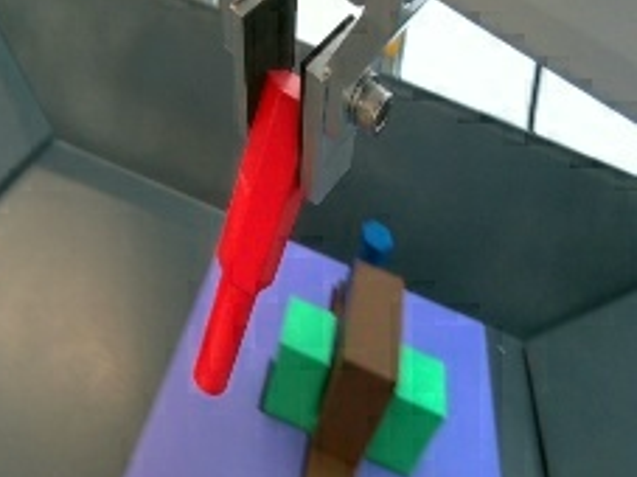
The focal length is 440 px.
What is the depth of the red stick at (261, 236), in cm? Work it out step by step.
Physical size: about 2.1 cm
Edge pixels: (227, 227), (284, 242)
Apparent size = sqrt((284 - 227)^2 + (242 - 227)^2) = 59 px
Distance = focal length * physical size / apparent size = 440 * 2.1 / 59 = 15.7 cm
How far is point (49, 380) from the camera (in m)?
0.33
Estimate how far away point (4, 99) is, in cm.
45.1
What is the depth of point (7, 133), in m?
0.45
